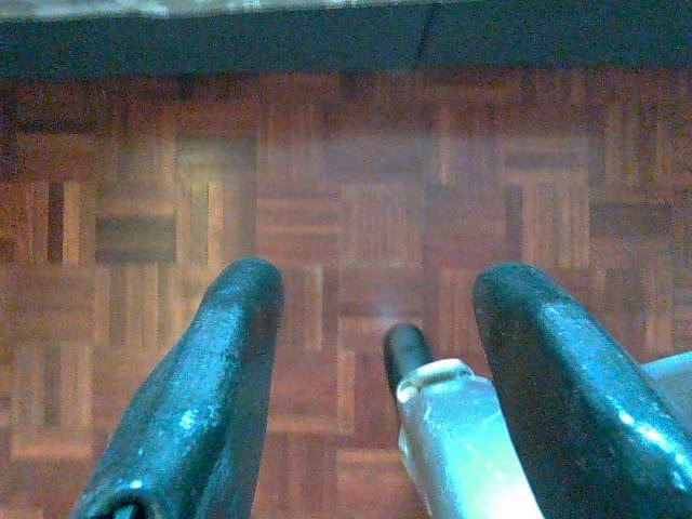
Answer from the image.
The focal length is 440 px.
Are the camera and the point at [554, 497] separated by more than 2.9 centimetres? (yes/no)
Yes

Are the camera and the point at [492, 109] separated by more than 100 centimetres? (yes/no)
No

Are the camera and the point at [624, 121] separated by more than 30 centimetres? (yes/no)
Yes

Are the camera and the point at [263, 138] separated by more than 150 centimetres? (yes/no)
No

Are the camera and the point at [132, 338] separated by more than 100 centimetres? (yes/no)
No

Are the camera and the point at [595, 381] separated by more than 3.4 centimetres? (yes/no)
Yes

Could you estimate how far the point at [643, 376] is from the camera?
6.1 centimetres

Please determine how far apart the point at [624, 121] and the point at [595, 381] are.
77.4 centimetres

